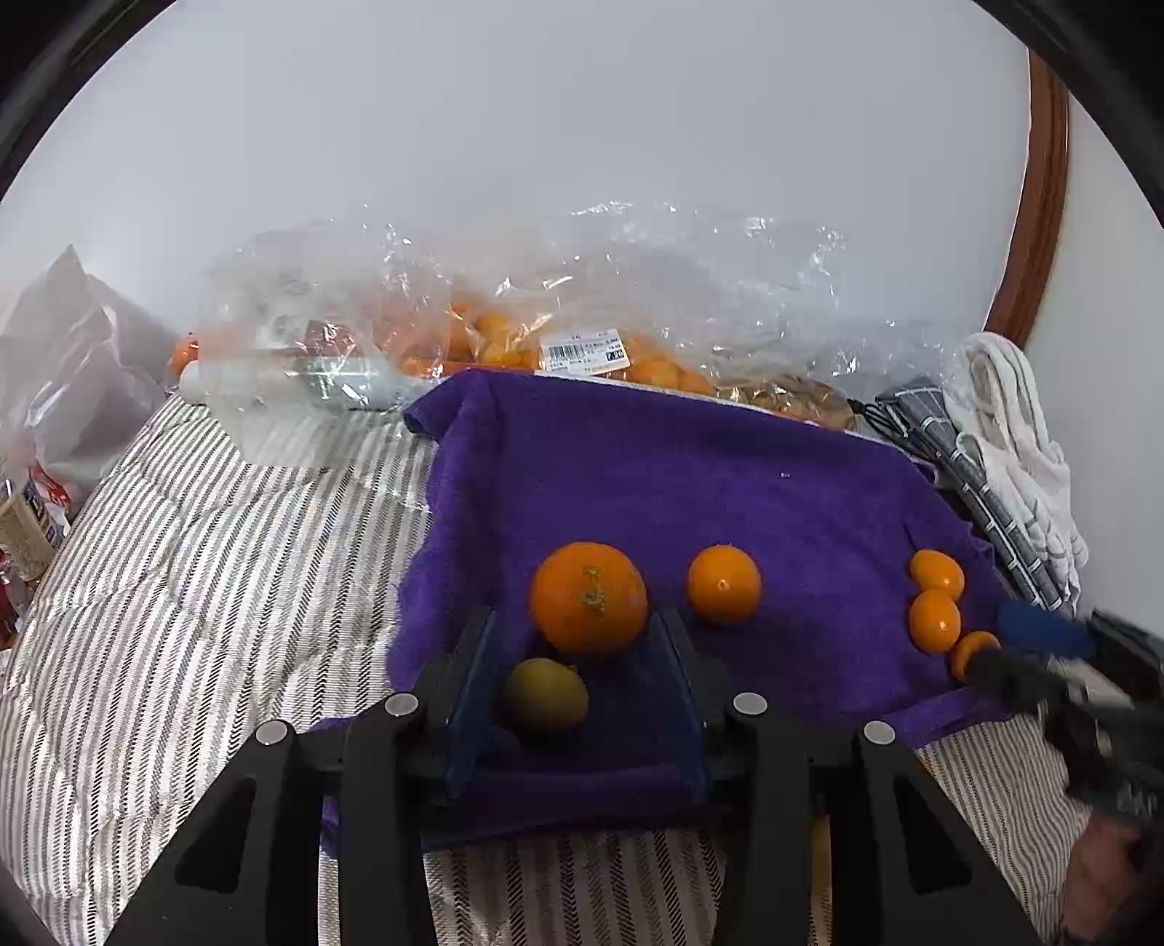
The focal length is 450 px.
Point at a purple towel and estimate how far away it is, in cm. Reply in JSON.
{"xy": [655, 481], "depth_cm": 24.1}
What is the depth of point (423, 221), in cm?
29.4
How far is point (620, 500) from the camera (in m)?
0.224
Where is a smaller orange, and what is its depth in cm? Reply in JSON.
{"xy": [724, 584], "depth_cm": 16.3}
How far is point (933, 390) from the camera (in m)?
0.362
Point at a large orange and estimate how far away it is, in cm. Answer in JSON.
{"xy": [588, 597], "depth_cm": 14.0}
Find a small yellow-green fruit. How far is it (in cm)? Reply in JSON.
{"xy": [546, 693], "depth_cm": 12.1}
